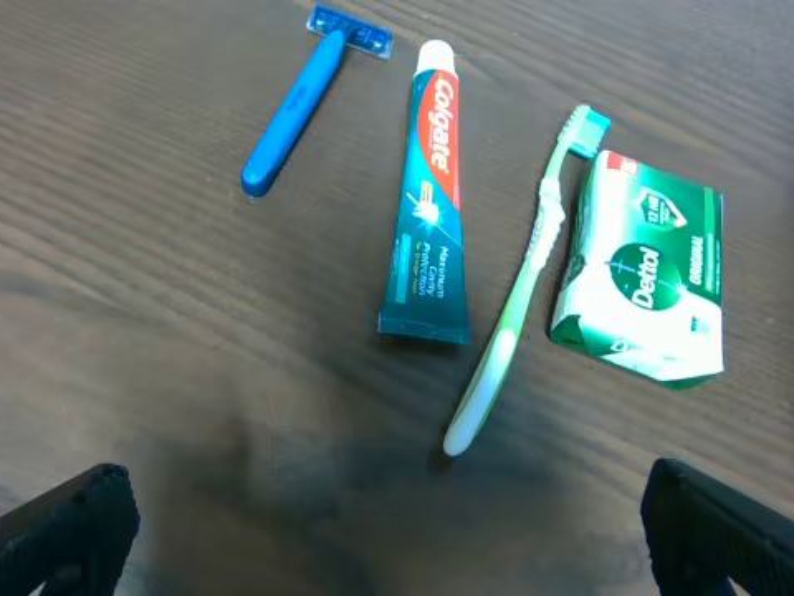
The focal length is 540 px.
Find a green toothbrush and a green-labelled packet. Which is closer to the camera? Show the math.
Green toothbrush: pixel (588, 124), depth ≈ 25.4 cm
Green-labelled packet: pixel (639, 305), depth ≈ 18.7 cm
Depths: 18.7 < 25.4
Closer to the camera: green-labelled packet
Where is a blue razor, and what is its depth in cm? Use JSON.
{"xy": [344, 30], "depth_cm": 25.7}
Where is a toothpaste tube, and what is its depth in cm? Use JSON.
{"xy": [425, 308], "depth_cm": 19.4}
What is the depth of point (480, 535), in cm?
17.1
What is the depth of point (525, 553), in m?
0.170
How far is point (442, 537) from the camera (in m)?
0.169
